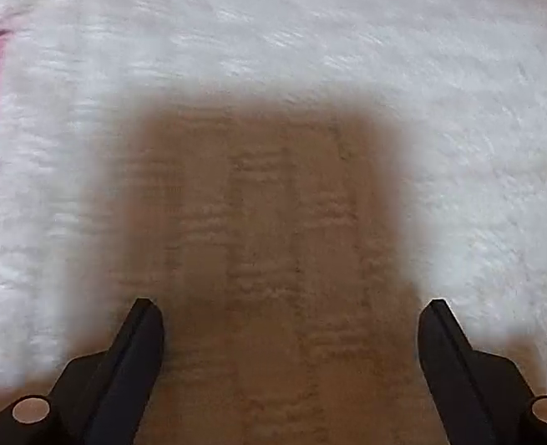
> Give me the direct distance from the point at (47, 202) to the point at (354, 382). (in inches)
Just about 4.2 in.
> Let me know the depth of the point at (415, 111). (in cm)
19.5 cm or so.
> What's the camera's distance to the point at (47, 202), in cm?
14.9 cm or so.
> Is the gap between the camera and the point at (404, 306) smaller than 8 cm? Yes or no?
No
